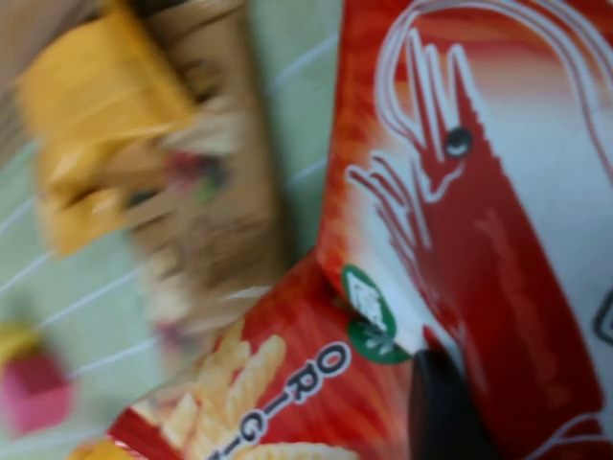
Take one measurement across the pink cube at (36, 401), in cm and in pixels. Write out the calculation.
Actual size ≈ 5.0 cm
Edges: (24, 356), (43, 427)
Apparent size = √((43 - 24)² + (427 - 356)²) = 73 px
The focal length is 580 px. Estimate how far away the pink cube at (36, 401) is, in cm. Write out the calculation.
Distance from the camera = focal length · actual size / apparent size = 580 · 5.0 / 73 = 39.7 cm
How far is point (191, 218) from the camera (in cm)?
25.3
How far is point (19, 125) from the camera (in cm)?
35.7
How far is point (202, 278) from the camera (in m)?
0.25
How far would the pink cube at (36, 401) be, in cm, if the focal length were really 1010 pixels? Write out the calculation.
Distance from the camera = focal length · actual size / apparent size = 1010 · 5.0 / 73 = 69.2 cm
